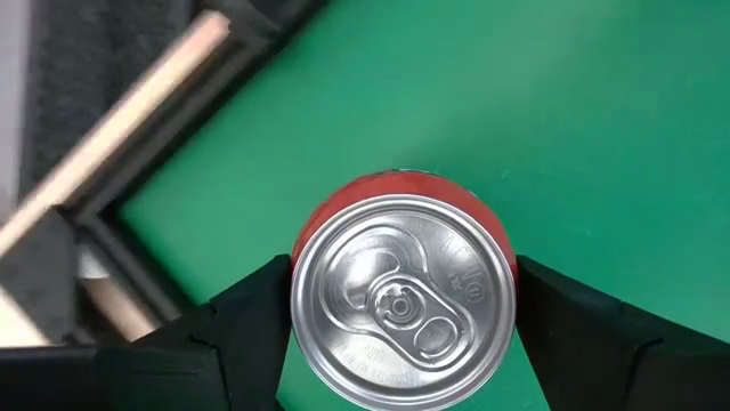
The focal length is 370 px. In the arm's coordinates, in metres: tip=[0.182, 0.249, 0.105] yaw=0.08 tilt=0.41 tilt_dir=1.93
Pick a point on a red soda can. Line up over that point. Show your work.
Red soda can: pixel (399, 308)
Going straight down, the gripper lands at: (402, 273)
Gap right in the image ≈ 0.000 m
Gap up in the image ≈ -0.006 m
Image right, in the arm's axes = (cos(yaw), sin(yaw)) = (cos(0.08), sin(0.08)) = (0.997, 0.080)
Image up, in the arm's axes = (-sin(yaw), cos(yaw)) = (-0.080, 0.997)
Move = gap right × image right + gap up × image up = 0.000 × (0.997, 0.080) + (-0.006) × (-0.080, 0.997) = (0.000, -0.006) m
New position = tip + move = (0.182, 0.249) + (0.000, -0.006) = (0.182, 0.243) m
Distance to move = √(0.000² + (-0.006)²) = 0.006 m
Lined up before moving (within 0.02 m)? 0.006 < 0.02, so yes
